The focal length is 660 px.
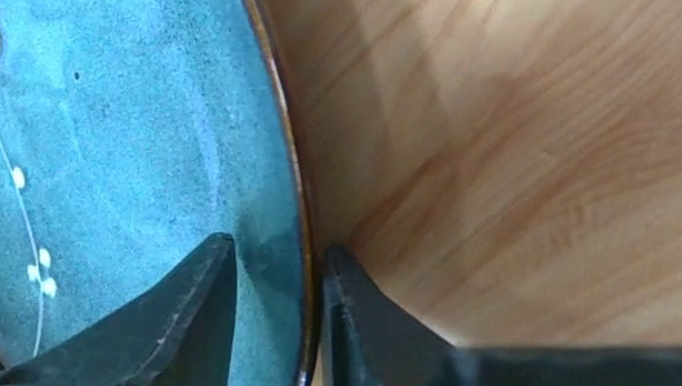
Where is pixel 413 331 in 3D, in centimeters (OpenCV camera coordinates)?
(1.0, 1.9, 9.1)

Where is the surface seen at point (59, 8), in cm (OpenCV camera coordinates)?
(-7.4, -4.8, 16.7)

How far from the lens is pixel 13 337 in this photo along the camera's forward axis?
0.232 metres

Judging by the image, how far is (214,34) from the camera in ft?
0.448

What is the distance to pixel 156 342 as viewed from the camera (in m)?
0.085

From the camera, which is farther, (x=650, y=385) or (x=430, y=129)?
(x=430, y=129)

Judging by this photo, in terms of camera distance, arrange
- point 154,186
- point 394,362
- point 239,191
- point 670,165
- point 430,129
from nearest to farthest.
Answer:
point 394,362 → point 670,165 → point 430,129 → point 239,191 → point 154,186

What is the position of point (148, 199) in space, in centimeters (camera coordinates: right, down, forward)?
(-5.1, 0.2, 17.2)

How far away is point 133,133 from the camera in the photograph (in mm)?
167

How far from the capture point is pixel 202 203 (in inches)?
6.27

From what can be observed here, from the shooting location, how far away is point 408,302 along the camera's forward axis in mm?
142

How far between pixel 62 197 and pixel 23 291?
49 millimetres

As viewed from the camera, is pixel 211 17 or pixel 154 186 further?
pixel 154 186

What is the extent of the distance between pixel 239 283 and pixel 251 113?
1.75 inches

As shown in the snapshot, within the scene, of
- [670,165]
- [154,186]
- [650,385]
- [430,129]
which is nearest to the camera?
[650,385]

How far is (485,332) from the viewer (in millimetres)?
132

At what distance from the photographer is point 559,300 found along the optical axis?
0.120m

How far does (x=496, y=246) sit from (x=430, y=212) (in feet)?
0.048

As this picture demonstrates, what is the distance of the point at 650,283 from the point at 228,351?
0.259ft

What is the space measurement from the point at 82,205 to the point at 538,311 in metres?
0.133

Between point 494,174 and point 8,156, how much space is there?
0.162m

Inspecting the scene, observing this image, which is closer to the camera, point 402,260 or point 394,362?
point 394,362

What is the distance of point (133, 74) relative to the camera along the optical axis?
0.159 meters
